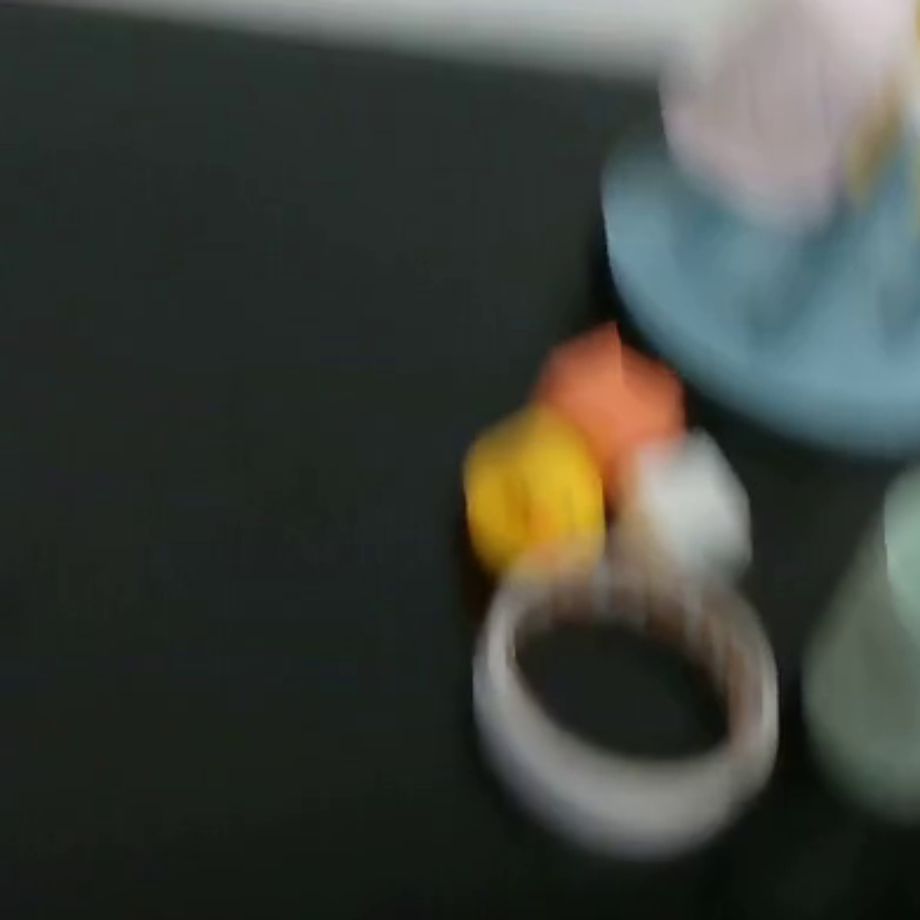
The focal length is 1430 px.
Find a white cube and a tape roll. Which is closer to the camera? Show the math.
White cube: pixel (683, 521), depth ≈ 49.4 cm
Tape roll: pixel (617, 803), depth ≈ 42.3 cm
Depths: 42.3 < 49.4
Closer to the camera: tape roll
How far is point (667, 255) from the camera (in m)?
0.640
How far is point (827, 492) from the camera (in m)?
0.566
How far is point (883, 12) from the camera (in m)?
0.537
